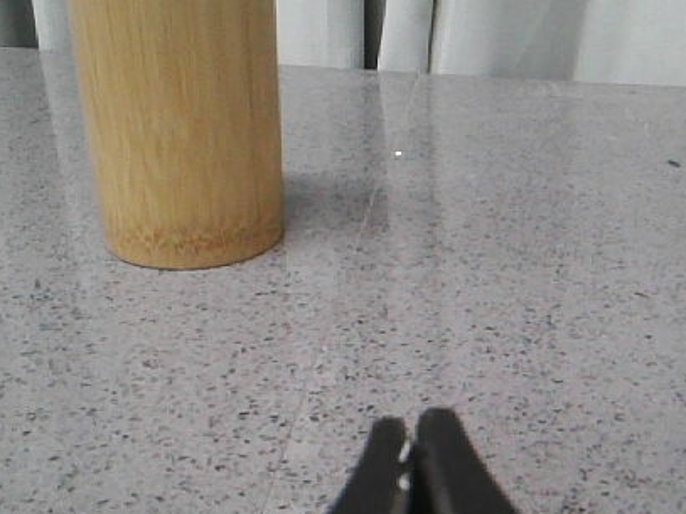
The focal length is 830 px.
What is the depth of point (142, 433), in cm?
24.8
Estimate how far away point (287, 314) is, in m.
0.313
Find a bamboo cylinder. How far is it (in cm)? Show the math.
Position in the image: (176, 93)
Edge pixels: (82, 99), (277, 88)
Size in pixels = sqrt((277 - 82)^2 + (99 - 88)^2) = 195 px
Actual size: about 7.4 cm
Depth = focal length * actual size / size in pixels = 830 * 7.4 / 195 = 31.5 cm
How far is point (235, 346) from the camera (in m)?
0.293
